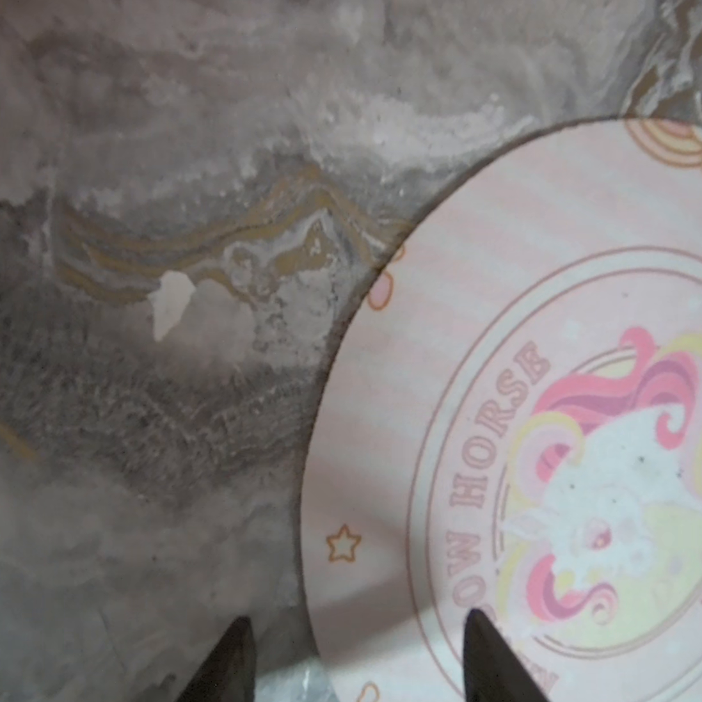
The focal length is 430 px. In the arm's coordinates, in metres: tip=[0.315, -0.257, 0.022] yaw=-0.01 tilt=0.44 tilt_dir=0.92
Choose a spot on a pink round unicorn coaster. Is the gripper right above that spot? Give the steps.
Pink round unicorn coaster: at (582, 461)
Spot straight below the gripper: (356, 609)
Offset right in the image: about 0.061 m
Offset up in the image: about 0.029 m
Image right, in the arm's axes = (cos(yaw), sin(yaw)) = (cos(-0.01), sin(-0.01)) = (1.000, -0.010)
Image up, in the arm's axes = (-sin(yaw), cos(yaw)) = (0.010, 1.000)
Move = offset right * image right + offset up * image up = 0.061 * (1.000, -0.010) + 0.029 * (0.010, 1.000) = (0.061, 0.028) m
Target = tip + move = (0.315, -0.257) + (0.061, 0.028) = (0.376, -0.229) m
Distance to move = sqrt(0.061^2 + 0.028^2) = 0.067 m
Lined up (within 0.02 m)? 0.067 >= 0.02, so no
